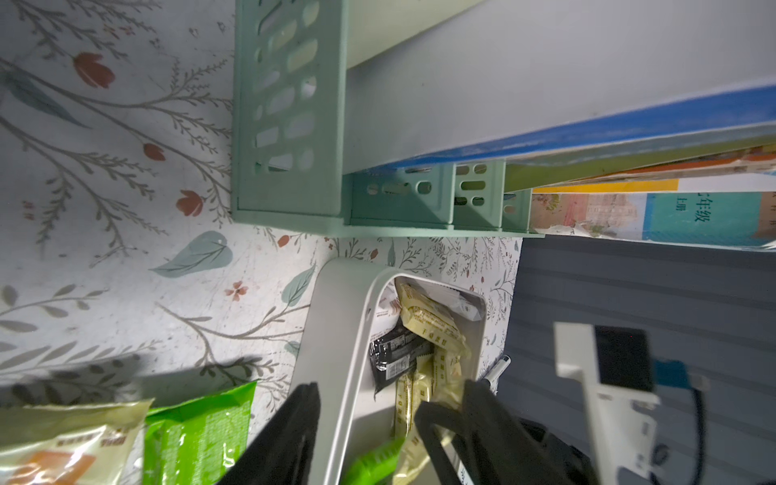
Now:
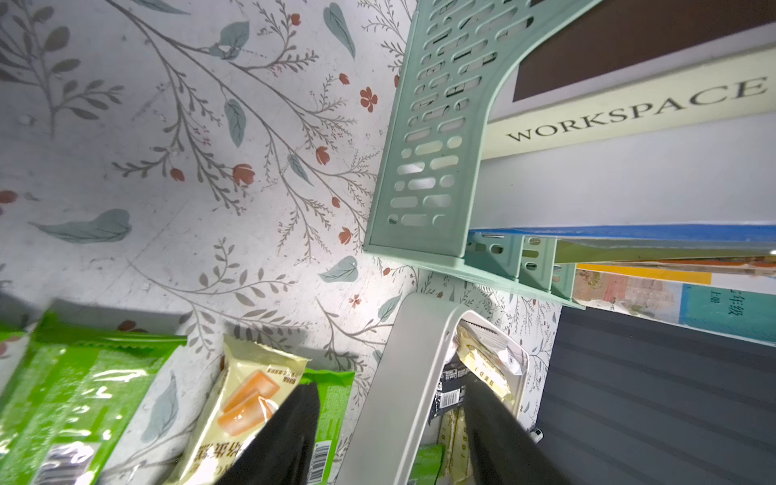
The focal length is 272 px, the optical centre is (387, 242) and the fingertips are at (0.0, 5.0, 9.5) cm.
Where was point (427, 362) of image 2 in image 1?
[348, 350]
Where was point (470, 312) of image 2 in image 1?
[401, 275]
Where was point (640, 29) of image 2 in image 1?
out of view
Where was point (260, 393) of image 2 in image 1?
[53, 480]
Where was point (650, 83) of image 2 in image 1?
out of view
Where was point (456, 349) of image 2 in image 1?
[398, 314]
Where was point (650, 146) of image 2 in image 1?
out of view
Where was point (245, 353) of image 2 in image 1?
[3, 432]
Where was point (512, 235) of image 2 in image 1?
[440, 165]
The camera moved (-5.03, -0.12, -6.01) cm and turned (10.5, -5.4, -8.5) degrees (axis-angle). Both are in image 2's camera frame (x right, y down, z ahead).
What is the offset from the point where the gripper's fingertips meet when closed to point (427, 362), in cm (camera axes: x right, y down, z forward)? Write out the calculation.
Match in image 1: (348, 350)
Lens distortion: small
Without the rotation = (348, 350) rotated by (-10.5, 5.4, 8.5) degrees = (351, 405)
Shift in x = 351 − 427 = -76 px
Pixels from centre = 351 − 387 = -36 px
Depth = (focal length × move right − pixels from centre × move ahead) ÷ shift = (272 × (-5.03) − (-36) × (-6.01)) ÷ (-76) = (-1368.16 − 216.36) ÷ (-76) = -1584.52 ÷ (-76) = 20.8 cm
Right of the camera ≈ 3.1 cm
Down from the camera ≈ 8.7 cm
From the fingertips = (right, down, depth) − fingertips = (3.1, 8.7, 20.8) − (0.0, 5.0, 9.5) = (3.1, 3.7, 11.3) cm
Is that point where the fingertips would close? no
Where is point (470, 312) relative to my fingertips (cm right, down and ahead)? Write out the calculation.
Match in image 1: (401, 275)
Lens distortion: small
Without the rotation = (401, 275) rotated by (-10.5, 5.4, 8.5) degrees = (419, 332)
Shift in x = 419 − 470 = -51 px
Pixels from centre = 419 − 387 = 32 px
Depth = (focal length × move right − pixels from centre × move ahead) ÷ shift = (272 × (-5.03) − 32 × (-6.01)) ÷ (-51) = (-1368.16 − (-192.32)) ÷ (-51) = -1175.84 ÷ (-51) = 23.1 cm
Right of the camera ≈ 7.1 cm
Down from the camera ≈ 5.6 cm
From the fingertips = (right, down, depth) − fingertips = (7.1, 5.6, 23.1) − (0.0, 5.0, 9.5) = (7.1, 0.6, 13.6) cm
Is that point where the fingertips would close? no
